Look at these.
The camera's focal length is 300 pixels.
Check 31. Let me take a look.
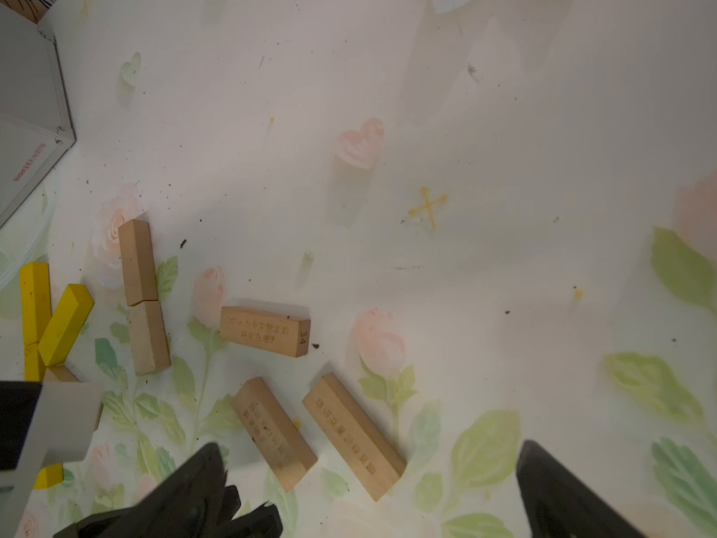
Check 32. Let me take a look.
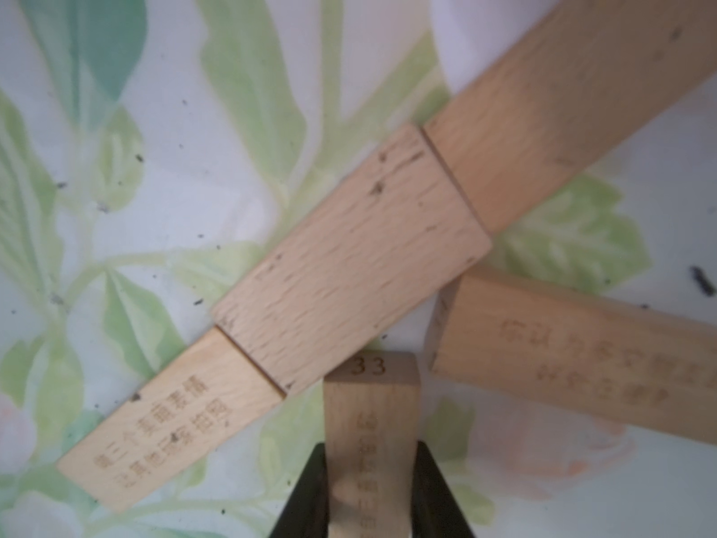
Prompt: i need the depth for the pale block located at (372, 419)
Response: 3.2 in

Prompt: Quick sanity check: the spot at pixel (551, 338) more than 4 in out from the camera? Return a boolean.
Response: false

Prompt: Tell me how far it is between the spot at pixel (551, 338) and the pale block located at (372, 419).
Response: 1.9 in

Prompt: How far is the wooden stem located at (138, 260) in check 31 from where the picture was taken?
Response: 11.5 in

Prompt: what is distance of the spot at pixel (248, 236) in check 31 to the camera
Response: 10.1 in

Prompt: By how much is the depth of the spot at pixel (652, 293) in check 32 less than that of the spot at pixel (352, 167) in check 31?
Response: 5.7 in

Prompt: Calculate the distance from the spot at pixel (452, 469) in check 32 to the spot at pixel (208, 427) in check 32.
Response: 3.2 in

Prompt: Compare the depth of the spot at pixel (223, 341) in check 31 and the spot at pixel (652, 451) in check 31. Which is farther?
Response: the spot at pixel (223, 341) in check 31

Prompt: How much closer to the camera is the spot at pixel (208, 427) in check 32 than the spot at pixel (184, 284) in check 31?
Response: 7.9 in

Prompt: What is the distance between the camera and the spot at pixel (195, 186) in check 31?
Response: 11.3 in

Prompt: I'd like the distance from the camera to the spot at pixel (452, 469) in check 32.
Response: 4.0 in

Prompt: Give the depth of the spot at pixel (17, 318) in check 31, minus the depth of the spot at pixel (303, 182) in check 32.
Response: 13.1 in

